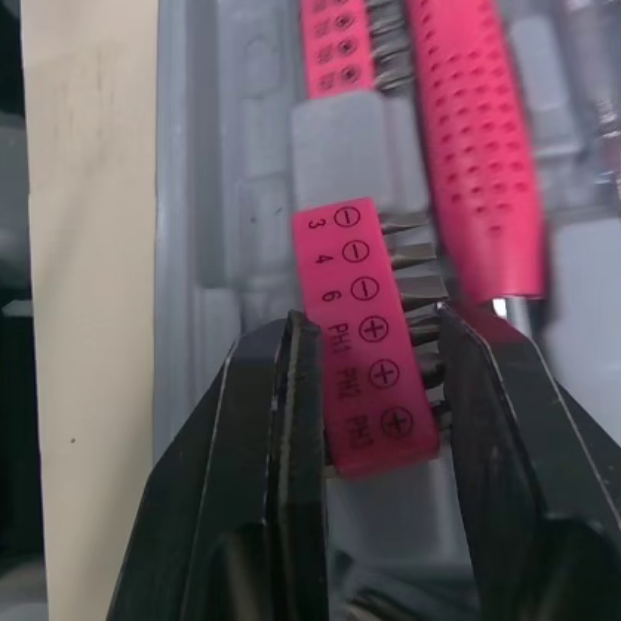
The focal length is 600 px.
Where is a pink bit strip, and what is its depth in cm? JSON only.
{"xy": [349, 282], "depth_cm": 10.9}
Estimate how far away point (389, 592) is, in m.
0.104
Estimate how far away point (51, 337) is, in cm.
14.9
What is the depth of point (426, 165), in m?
0.125
